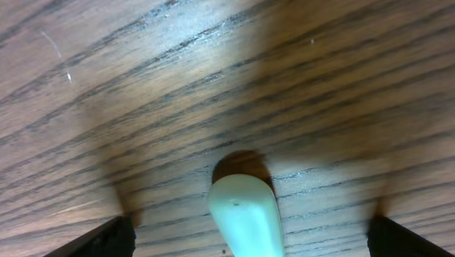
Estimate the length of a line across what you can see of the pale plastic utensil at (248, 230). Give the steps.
Physical span ~ 2.0 cm
Endpoints: (222, 236), (280, 223)
Span in the image = sqrt((280 - 222)**2 + (236 - 223)**2) = 59 px
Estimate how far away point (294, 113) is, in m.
0.073
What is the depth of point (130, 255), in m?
0.094
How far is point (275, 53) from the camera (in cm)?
6.5
